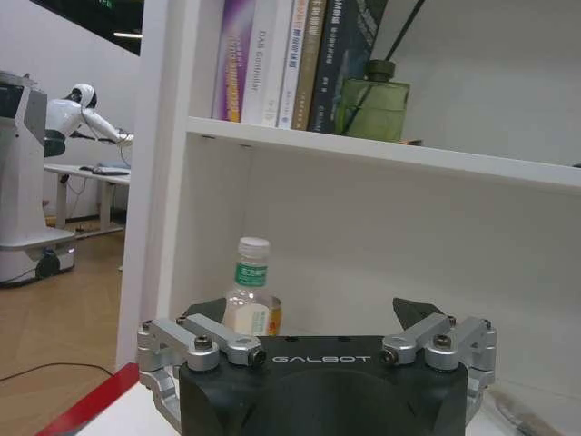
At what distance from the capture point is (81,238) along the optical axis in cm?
355.3

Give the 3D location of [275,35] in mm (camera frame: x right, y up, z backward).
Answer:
(-21, 234, -449)

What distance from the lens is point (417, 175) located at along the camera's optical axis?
605mm

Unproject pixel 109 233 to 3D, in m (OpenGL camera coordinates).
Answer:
(-1.982, -0.137, -3.853)

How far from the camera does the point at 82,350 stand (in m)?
1.775

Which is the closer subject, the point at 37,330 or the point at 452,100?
the point at 452,100

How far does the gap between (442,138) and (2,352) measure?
82.24 inches

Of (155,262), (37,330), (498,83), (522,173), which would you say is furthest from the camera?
(37,330)

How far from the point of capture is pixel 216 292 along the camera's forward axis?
61.8 centimetres

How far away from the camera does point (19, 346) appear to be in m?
1.734

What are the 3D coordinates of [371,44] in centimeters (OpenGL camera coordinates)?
(13.1, 29.0, -58.4)

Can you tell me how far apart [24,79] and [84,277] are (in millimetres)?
1381

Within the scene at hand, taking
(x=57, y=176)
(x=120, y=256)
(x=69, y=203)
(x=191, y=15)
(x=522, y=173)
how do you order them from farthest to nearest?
1. (x=69, y=203)
2. (x=57, y=176)
3. (x=120, y=256)
4. (x=191, y=15)
5. (x=522, y=173)

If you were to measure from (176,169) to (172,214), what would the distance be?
0.057m

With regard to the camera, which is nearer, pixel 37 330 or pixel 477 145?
pixel 477 145

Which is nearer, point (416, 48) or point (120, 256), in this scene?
point (416, 48)

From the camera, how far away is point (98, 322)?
81.40 inches

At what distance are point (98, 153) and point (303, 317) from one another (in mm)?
4170

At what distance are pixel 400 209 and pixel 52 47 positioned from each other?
4.289 m

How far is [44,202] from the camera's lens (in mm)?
3523

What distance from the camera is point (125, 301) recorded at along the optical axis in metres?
0.771

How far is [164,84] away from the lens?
0.701 meters

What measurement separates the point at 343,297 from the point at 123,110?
15.443 feet
